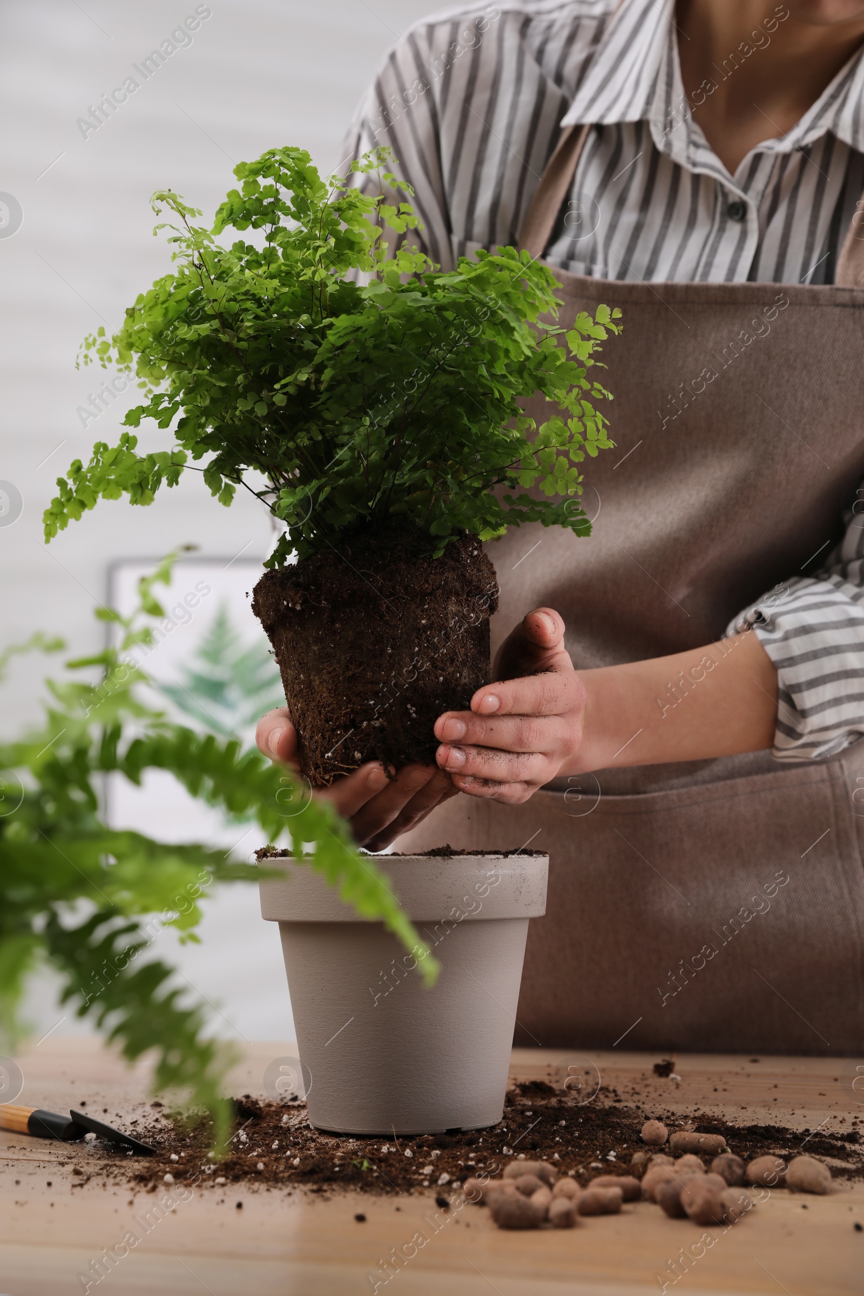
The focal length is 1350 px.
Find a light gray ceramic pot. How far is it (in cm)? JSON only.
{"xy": [387, 999], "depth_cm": 71.2}
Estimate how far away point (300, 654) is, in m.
0.780
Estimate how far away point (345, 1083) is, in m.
0.718
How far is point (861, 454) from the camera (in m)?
0.997
